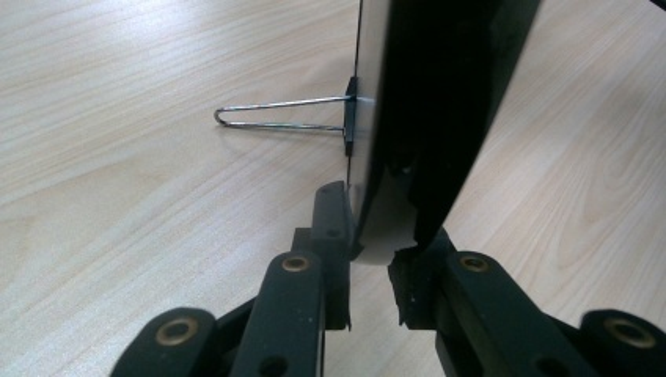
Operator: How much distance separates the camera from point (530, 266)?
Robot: ~18.4 centimetres
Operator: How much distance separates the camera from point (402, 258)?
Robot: ~7.8 centimetres
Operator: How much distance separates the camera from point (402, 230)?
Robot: ~6.6 centimetres
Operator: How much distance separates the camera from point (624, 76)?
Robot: ~29.2 centimetres
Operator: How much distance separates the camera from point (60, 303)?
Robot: ~13.1 centimetres
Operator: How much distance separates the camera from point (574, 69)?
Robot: ~28.0 centimetres
